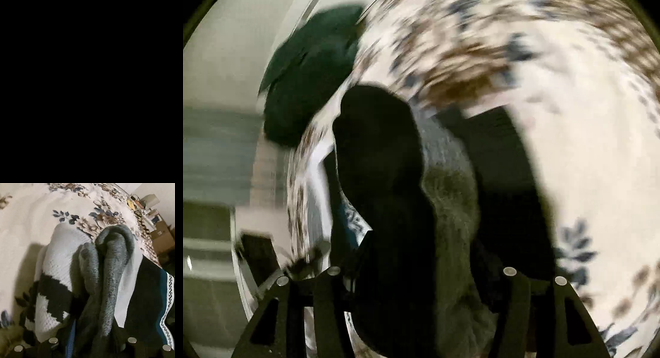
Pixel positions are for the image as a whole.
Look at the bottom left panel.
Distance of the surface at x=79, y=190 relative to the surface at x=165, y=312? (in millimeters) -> Taking depth into account, the surface at x=165, y=312 and the surface at x=79, y=190 are 485 mm apart.
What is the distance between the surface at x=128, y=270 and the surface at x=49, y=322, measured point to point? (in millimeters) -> Taking depth into account, the surface at x=128, y=270 and the surface at x=49, y=322 are 100 mm apart.
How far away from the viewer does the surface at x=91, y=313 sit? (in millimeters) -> From where the picture was taken, the surface at x=91, y=313 is about 97 mm away.
